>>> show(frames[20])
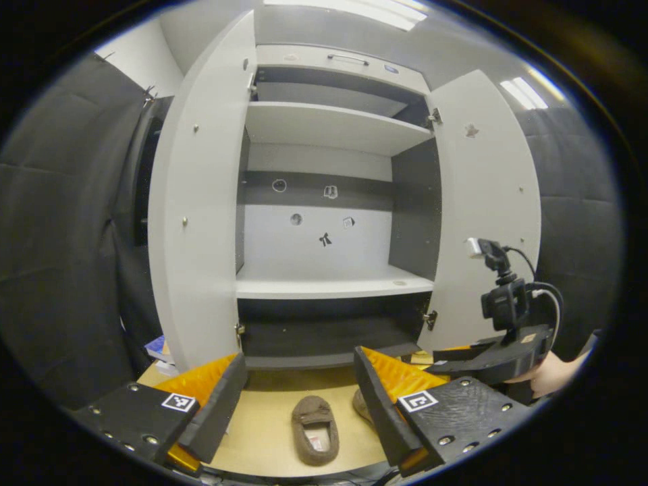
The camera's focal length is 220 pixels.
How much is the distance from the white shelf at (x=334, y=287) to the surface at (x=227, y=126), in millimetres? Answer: About 386 millimeters.
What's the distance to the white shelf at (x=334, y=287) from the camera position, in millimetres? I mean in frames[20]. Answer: 438 millimeters, roughly.
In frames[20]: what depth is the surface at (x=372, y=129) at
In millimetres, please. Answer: Roughly 509 millimeters from the viewpoint.
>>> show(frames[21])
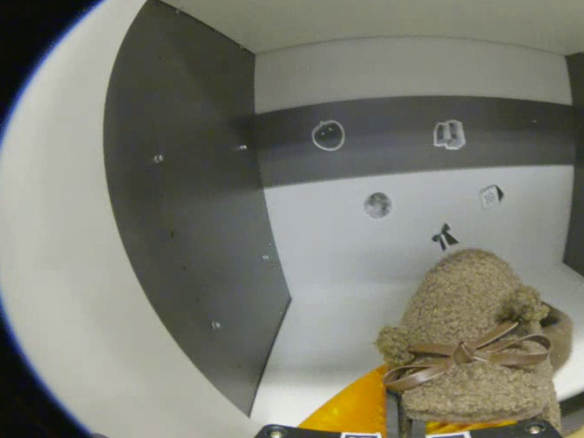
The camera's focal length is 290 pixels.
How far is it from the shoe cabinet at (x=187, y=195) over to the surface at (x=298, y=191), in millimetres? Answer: My estimate is 210 millimeters.
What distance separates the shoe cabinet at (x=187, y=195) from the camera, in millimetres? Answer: Around 251 millimeters.
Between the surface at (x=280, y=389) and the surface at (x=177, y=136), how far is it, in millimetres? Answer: They're about 327 millimeters apart.
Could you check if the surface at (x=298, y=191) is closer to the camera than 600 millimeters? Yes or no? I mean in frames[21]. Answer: Yes
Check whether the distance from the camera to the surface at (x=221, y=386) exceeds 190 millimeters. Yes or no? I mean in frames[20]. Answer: No
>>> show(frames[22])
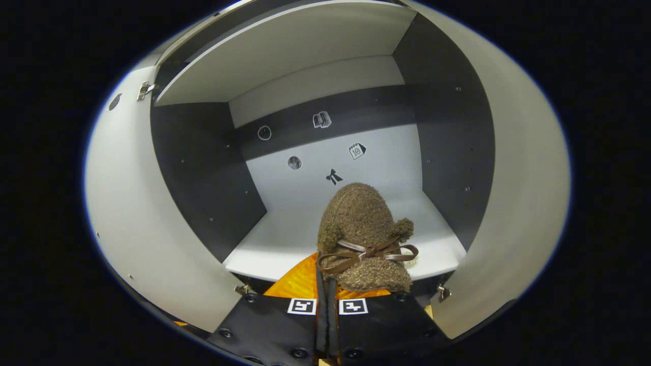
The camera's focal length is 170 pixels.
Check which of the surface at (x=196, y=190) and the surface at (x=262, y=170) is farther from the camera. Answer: That's the surface at (x=262, y=170).
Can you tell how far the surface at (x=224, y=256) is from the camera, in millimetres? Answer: The depth is 296 millimeters.
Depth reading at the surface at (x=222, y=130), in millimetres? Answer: 356 millimeters, roughly.
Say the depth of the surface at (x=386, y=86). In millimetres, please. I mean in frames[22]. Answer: Roughly 296 millimeters.
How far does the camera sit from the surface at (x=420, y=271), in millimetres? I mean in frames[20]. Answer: It's roughly 555 millimeters from the lens.
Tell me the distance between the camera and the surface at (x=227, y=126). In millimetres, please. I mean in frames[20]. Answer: Close to 247 millimeters.
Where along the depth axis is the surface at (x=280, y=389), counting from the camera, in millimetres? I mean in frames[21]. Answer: The camera is 288 millimeters from the surface at (x=280, y=389).
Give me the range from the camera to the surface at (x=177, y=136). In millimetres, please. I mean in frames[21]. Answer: Somewhere near 234 millimeters.
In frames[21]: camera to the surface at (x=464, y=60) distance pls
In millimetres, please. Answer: Approximately 295 millimeters.
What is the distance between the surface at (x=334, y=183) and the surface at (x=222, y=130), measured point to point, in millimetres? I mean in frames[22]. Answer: I get 360 millimeters.
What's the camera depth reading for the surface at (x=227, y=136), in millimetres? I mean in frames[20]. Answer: Approximately 257 millimeters.
